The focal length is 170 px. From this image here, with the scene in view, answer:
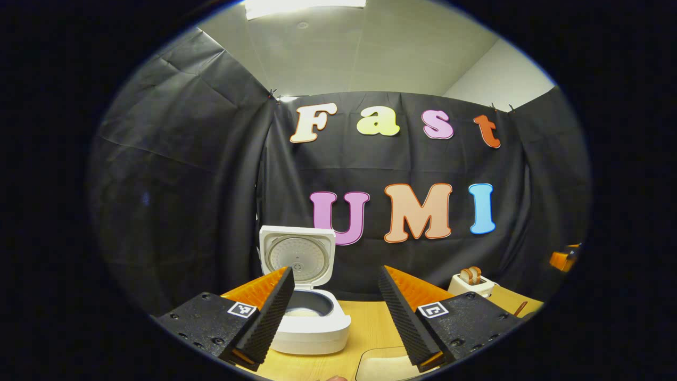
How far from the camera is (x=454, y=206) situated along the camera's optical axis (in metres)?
0.698

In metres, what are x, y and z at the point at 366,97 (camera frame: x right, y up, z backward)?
(0.181, 0.689, -0.941)

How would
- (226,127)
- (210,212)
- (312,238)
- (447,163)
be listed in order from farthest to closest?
(447,163) → (226,127) → (210,212) → (312,238)

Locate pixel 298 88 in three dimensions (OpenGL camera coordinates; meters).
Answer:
(-0.339, 0.995, -1.188)

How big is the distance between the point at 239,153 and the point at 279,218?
1.448ft

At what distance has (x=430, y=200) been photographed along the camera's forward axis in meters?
0.729

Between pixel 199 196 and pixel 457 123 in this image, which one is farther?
pixel 457 123

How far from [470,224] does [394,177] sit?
0.494 metres

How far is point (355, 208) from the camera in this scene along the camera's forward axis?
806 millimetres

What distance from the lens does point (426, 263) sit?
678 mm

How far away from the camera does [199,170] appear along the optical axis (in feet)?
1.571

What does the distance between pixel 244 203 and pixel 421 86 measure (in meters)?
2.641

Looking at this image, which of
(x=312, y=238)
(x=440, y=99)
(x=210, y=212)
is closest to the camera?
(x=312, y=238)

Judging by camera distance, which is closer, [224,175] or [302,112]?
[224,175]

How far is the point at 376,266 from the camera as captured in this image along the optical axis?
732 millimetres

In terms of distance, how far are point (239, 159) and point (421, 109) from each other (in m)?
1.083

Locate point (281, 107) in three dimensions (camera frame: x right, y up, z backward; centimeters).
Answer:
(-41.2, 68.4, -104.3)

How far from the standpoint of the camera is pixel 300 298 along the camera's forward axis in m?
0.414

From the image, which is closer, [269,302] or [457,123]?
[269,302]

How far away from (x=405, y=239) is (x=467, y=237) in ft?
1.137

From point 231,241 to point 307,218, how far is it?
41.3 centimetres

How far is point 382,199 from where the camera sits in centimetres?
78.4

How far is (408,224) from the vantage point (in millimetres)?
733
